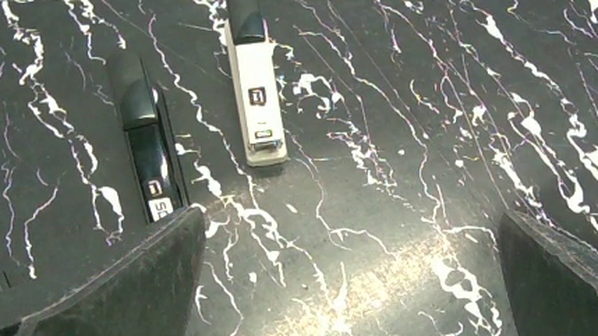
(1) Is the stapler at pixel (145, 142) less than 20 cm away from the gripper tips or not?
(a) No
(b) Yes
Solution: (a) No
